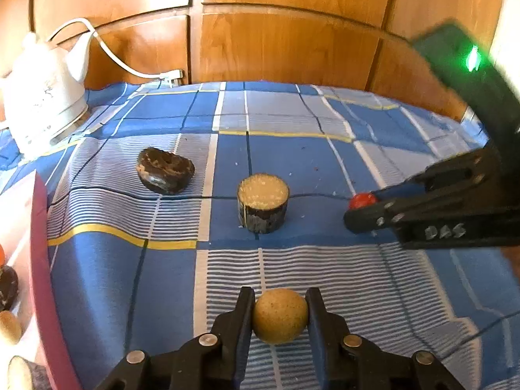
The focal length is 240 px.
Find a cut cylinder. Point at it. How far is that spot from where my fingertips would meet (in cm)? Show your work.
Where the fingertips would meet: at (278, 293), depth: about 13.1 cm
Cut cylinder: at (261, 193), depth: about 16.0 cm
Forward = object depth - fingertip depth = 16.0 - 13.1 = 2.9 cm
Right of the fingertips: about -1.1 cm
Down from the fingertips: about -6.0 cm
Distance = sqrt(forward^2 + right^2 + down^2) = sqrt(2.9^2 + (-1.1)^2 + (-6.0)^2) = 6.8 cm
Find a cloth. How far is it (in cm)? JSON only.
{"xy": [146, 268], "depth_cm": 13.6}
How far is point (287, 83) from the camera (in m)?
0.396
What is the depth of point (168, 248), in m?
0.149
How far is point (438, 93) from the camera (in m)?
0.469
